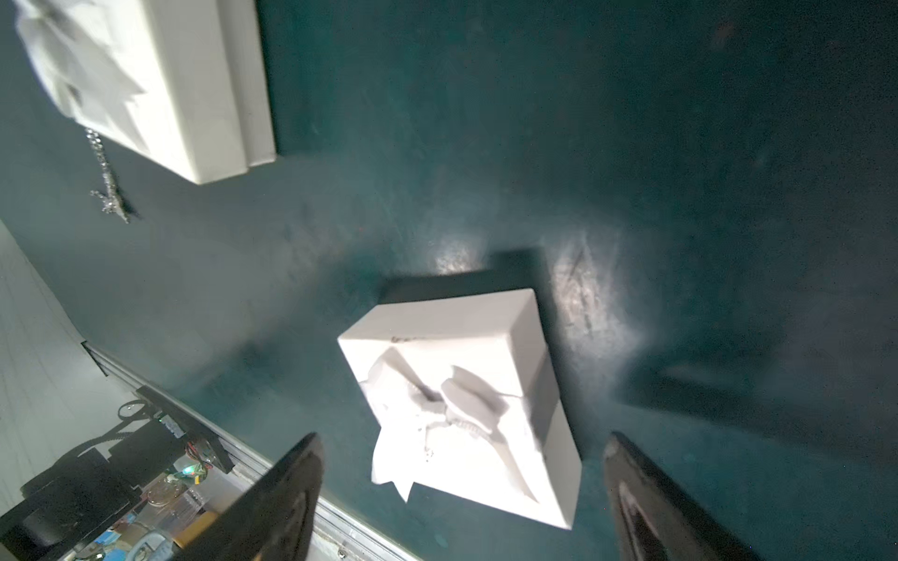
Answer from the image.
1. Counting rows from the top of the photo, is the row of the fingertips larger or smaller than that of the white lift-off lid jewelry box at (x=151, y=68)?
The row number is larger for the fingertips.
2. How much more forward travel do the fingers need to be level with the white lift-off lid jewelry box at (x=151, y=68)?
Still 5 cm.
